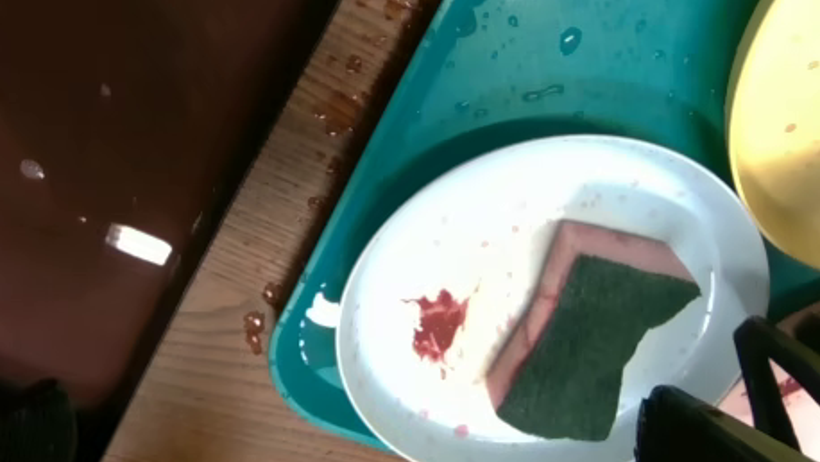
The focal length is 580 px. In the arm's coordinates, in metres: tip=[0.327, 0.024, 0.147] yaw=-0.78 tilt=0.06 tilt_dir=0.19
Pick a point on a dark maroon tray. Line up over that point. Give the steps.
Dark maroon tray: pixel (51, 33)
Where the gripper would land: (342, 135)
Offset right in the picture ≈ -0.109 m
Offset up in the picture ≈ 0.041 m
Picture right, in the arm's axes = (cos(yaw), sin(yaw)) = (cos(-0.78), sin(-0.78)) = (0.711, -0.703)
Picture up, in the arm's axes = (-sin(yaw), cos(yaw)) = (0.703, 0.711)
Move = offset right · picture right + offset up · picture up = -0.109 · (0.711, -0.703) + 0.041 · (0.703, 0.711) = (-0.049, 0.106) m
New position = tip + move = (0.327, 0.024) + (-0.049, 0.106) = (0.278, 0.130) m
Length of the move = √((-0.049)² + 0.106²) = 0.117 m
Lined up before moving (within 0.02 m)? 0.117 ≥ 0.02, so no
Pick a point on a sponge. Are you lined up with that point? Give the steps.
Sponge: pixel (618, 285)
Where the gripper would land: (342, 135)
Offset right in the picture ≈ 0.110 m
Offset up in the picture ≈ -0.052 m
Picture right, in the arm's axes = (cos(yaw), sin(yaw)) = (cos(-0.78), sin(-0.78)) = (0.711, -0.703)
Picture up, in the arm's axes = (-sin(yaw), cos(yaw)) = (0.703, 0.711)
Move = offset right · picture right + offset up · picture up = 0.110 · (0.711, -0.703) + (-0.052) · (0.703, 0.711) = (0.042, -0.114) m
New position = tip + move = (0.327, 0.024) + (0.042, -0.114) = (0.369, -0.090) m
Length of the move = √(0.042² + (-0.114)²) = 0.121 m
Lined up (within 0.02 m)? 0.121 ≥ 0.02, so no
